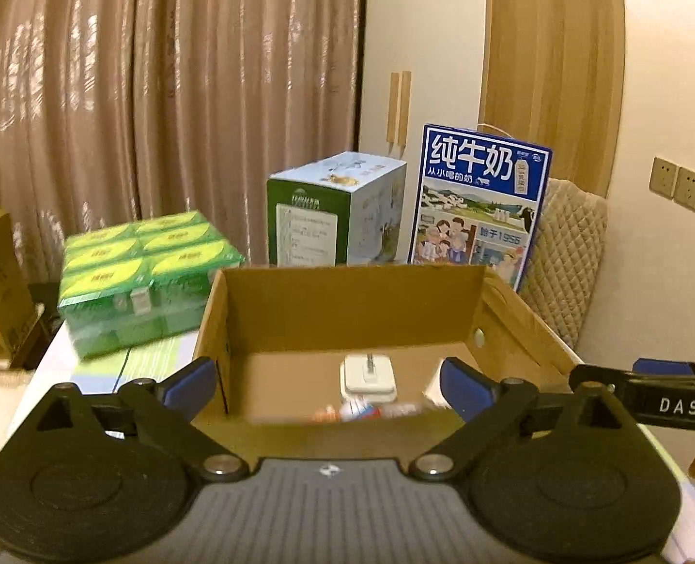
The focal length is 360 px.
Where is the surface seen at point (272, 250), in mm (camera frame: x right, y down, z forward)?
(-108, -46, 515)

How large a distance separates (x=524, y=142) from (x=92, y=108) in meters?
1.435

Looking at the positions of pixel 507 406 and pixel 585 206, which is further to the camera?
pixel 585 206

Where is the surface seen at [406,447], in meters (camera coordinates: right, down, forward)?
(0.044, 0.122, 0.246)

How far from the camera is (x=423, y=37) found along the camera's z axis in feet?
2.505

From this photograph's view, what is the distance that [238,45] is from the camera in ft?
3.539

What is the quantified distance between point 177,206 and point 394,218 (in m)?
1.021

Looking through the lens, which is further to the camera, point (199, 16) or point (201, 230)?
point (199, 16)

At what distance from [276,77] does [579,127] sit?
103.4 centimetres

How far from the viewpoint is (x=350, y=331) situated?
454mm

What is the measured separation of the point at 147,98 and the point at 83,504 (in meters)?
1.365

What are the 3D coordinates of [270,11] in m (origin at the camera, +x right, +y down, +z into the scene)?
(-0.272, -1.002, 1.042)

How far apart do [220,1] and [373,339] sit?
4.416ft

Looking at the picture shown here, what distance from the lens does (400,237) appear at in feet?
2.423

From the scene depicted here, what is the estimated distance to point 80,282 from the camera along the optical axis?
380mm

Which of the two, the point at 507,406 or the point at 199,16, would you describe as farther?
the point at 199,16

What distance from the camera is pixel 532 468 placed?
5.5 centimetres

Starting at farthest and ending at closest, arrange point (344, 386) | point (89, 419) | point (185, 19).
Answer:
1. point (185, 19)
2. point (344, 386)
3. point (89, 419)

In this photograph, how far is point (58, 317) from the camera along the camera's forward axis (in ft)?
3.484

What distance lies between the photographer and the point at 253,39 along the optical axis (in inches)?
42.77

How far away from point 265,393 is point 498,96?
2.177 ft

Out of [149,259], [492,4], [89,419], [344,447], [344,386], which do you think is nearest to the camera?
[89,419]

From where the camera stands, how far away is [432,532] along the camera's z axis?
0.146 feet
